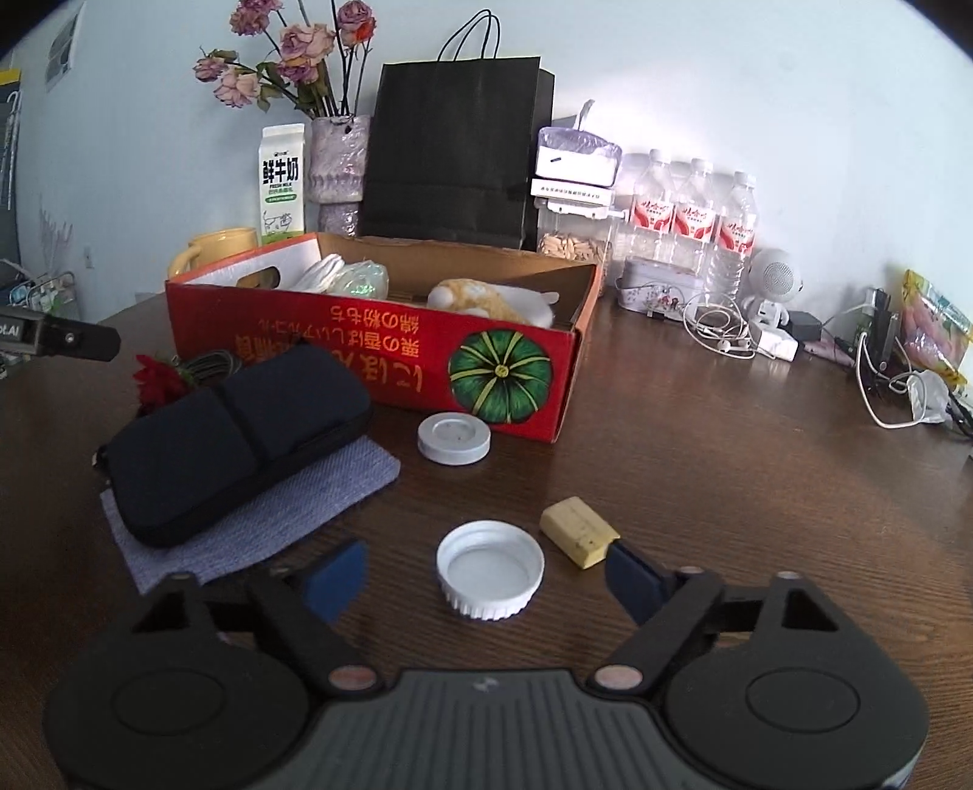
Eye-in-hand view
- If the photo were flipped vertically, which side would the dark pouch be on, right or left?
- Left
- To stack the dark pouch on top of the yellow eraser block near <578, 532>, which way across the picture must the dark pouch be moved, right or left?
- Right
